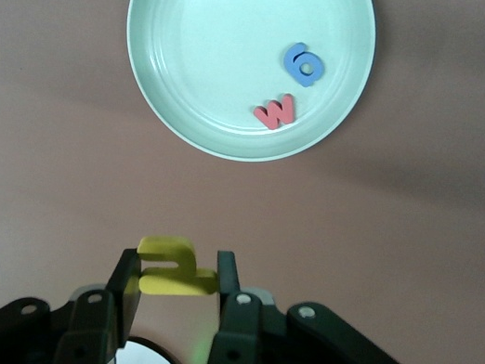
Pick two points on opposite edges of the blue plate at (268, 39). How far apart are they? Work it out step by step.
Real size ≈ 19.6 cm
Edge pixels: (127, 39), (374, 39)
Apparent size = 374 - 127 = 247 px
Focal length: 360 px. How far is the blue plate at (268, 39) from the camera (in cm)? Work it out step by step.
Depth = focal length * real size / apparent size = 360 * 19.6 / 247 = 28.6 cm
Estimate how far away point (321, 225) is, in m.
0.360
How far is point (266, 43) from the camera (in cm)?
29.9
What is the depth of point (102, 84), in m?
0.375
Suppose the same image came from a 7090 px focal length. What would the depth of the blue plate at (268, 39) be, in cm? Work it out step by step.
Depth = focal length * real size / apparent size = 7090 * 19.6 / 247 = 562.6 cm
